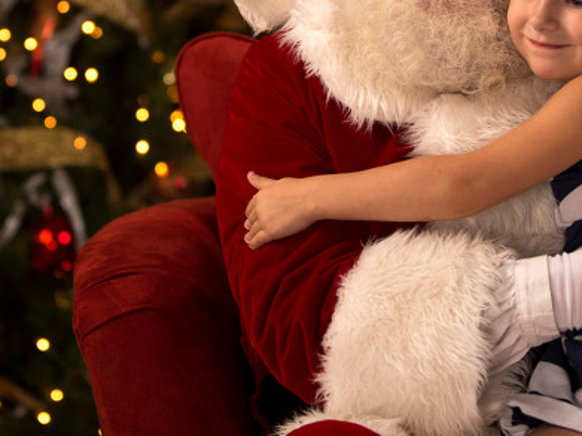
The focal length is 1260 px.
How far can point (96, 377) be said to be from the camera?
1.78 metres

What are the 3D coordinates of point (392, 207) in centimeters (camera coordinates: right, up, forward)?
(13, 1, 165)

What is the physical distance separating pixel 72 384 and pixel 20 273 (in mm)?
320

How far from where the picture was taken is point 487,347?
1.59 m

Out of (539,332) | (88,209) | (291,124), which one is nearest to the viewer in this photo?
(539,332)

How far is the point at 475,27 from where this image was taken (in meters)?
1.83

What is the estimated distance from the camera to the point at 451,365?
156 cm

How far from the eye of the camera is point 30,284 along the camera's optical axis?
10.9 ft

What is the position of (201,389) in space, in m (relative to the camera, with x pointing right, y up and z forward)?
(-0.12, -0.24, 1.77)

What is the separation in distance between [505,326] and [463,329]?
0.07 m

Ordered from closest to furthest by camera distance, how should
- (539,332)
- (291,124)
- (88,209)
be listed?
(539,332)
(291,124)
(88,209)

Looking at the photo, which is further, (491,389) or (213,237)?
(213,237)

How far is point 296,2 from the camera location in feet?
6.59

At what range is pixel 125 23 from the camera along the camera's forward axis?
3308 mm

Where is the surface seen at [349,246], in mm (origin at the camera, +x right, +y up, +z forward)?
(80, -38, 1746)

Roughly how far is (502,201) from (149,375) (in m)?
0.54

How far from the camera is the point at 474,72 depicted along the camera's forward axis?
182 cm

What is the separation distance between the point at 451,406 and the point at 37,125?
1982 mm

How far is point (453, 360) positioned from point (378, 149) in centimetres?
41

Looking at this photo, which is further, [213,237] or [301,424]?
[213,237]

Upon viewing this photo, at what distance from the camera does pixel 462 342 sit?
5.13 ft

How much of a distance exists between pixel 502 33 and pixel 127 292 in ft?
2.18
